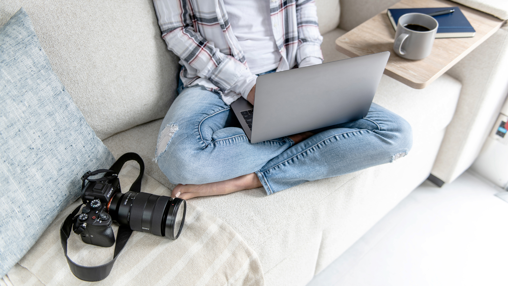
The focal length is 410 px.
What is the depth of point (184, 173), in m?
0.83
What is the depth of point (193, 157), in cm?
83.7
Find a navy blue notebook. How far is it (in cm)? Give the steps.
Pixel: (444, 21)
Edge pixels: (387, 11), (474, 29)
Apparent size = √((474 - 387)² + (29 - 11)²) = 89 px
Physical size ≈ 20.5 cm
Distance from the camera = focal length · physical size / apparent size = 410 · 20.5 / 89 = 94.4 cm
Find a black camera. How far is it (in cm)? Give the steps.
Pixel: (124, 209)
Edge pixels: (85, 206), (184, 215)
Apparent size = √((184 - 85)² + (215 - 206)²) = 99 px
Physical size ≈ 18.3 cm
Distance from the camera = focal length · physical size / apparent size = 410 · 18.3 / 99 = 75.8 cm
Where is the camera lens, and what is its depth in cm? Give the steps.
Pixel: (148, 213)
Edge pixels: (108, 204), (184, 220)
Apparent size = √((184 - 108)² + (220 - 204)²) = 78 px
Physical size ≈ 14.3 cm
Distance from the camera = focal length · physical size / apparent size = 410 · 14.3 / 78 = 75.2 cm
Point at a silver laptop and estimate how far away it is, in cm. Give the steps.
Pixel: (311, 97)
Edge pixels: (238, 120), (381, 74)
Apparent size = √((381 - 238)² + (120 - 74)²) = 150 px
Physical size ≈ 29.0 cm
Distance from the camera = focal length · physical size / apparent size = 410 · 29.0 / 150 = 79.3 cm
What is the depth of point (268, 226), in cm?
80.1
